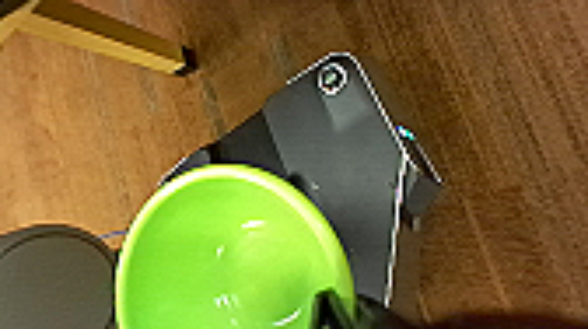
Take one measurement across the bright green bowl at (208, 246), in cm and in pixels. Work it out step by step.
Real size ≈ 10.0 cm
Endpoints: (124, 246), (337, 246)
Apparent size = 337 − 124 = 213 px
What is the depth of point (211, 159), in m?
0.772
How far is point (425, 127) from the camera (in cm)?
79.5
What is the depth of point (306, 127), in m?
0.628
